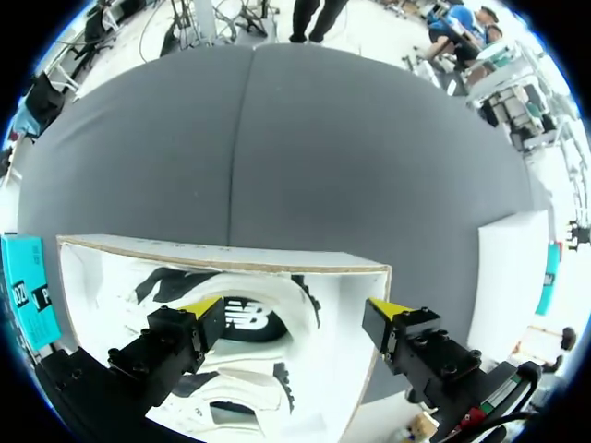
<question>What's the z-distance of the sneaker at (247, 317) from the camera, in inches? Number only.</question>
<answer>6.9</answer>
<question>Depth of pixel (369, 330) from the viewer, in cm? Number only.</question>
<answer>10.1</answer>
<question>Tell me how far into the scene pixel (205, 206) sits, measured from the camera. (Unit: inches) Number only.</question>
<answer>8.6</answer>
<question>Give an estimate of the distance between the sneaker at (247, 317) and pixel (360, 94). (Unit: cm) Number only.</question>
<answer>34.8</answer>
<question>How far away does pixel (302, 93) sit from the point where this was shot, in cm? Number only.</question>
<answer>23.6</answer>
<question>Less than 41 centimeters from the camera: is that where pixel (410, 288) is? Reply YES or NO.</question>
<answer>YES</answer>
